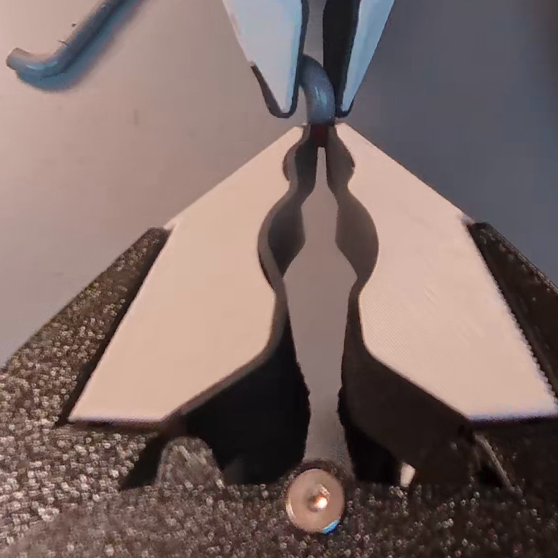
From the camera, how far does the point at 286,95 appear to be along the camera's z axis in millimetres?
122

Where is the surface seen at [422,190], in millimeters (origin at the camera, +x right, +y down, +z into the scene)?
(31, -20, 102)

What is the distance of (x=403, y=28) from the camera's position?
204 millimetres

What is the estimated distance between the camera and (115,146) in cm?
17.7

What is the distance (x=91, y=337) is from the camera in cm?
8.0

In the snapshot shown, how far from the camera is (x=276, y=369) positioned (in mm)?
75

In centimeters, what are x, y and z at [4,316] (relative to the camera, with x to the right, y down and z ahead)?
(-8.0, 0.8, 16.4)

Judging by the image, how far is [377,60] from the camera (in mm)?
199

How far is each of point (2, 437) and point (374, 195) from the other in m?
0.072

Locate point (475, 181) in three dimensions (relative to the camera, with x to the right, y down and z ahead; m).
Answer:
(0.081, -0.041, 0.194)

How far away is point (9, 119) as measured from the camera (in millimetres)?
174

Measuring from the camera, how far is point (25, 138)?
0.173 meters

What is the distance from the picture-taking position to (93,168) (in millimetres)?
175
